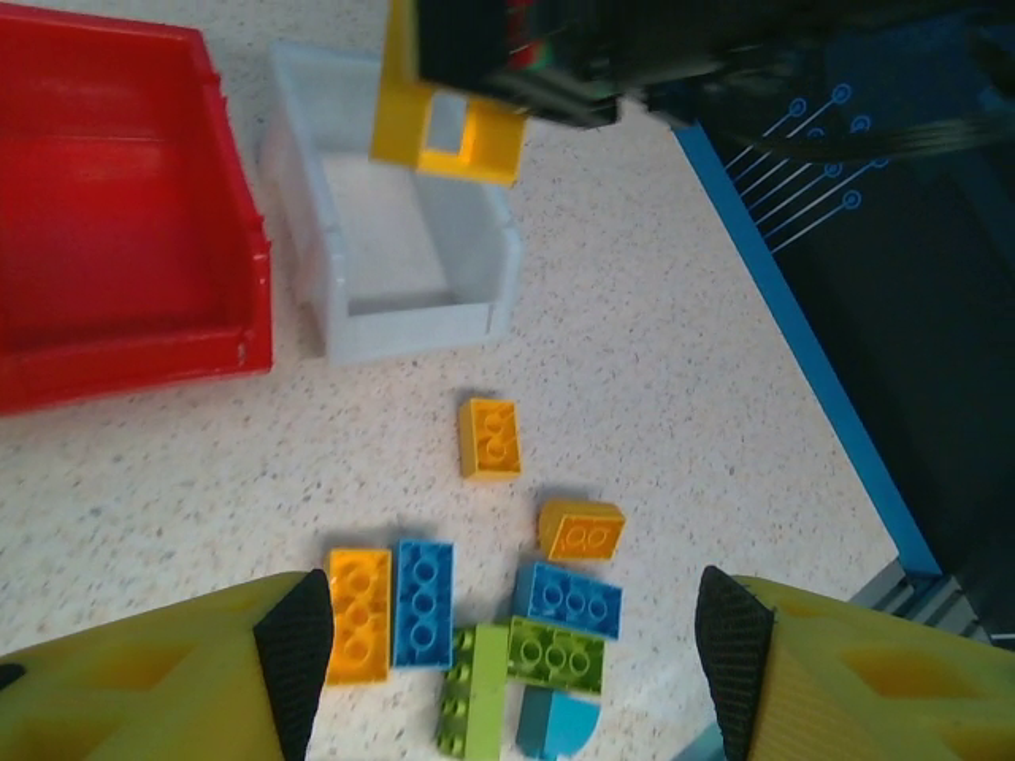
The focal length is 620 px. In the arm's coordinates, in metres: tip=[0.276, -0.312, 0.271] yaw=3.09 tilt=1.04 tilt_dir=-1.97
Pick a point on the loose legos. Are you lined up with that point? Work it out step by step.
Loose legos: at (490, 436)
Where the gripper would land if lowered straight down: (251, 662)
Error right in the picture ≈ 0.113 m
Error up in the picture ≈ 0.132 m
Picture right, in the arm's axes = (cos(yaw), sin(yaw)) = (cos(3.09), sin(3.09)) = (-0.999, 0.052)
Picture up, in the arm's axes = (-sin(yaw), cos(yaw)) = (-0.052, -0.999)
Move = error right * picture right + error up * picture up = 0.113 * (-0.999, 0.052) + 0.132 * (-0.052, -0.999) = (-0.120, -0.126) m
Target = tip + move = (0.276, -0.312) + (-0.120, -0.126) = (0.156, -0.438) m
Distance to move = sqrt((-0.120)^2 + (-0.126)^2) = 0.174 m
Lined up (within 0.02 m)? 0.174 >= 0.02, so no
